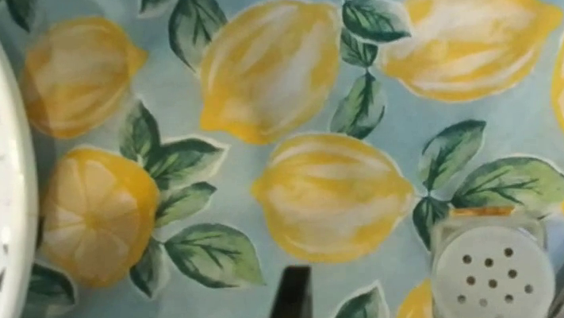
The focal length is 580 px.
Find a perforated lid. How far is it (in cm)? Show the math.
Position in the image: (494, 280)
Opposite edges: (431, 283), (554, 283)
Size in the image = 554 - 431 = 123 px
True size ≈ 3.9 cm
Distance = focal length · true size / size in the image = 580 · 3.9 / 123 = 18.4 cm
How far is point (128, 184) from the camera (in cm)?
32.1
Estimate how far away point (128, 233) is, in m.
0.322
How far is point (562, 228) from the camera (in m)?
0.287
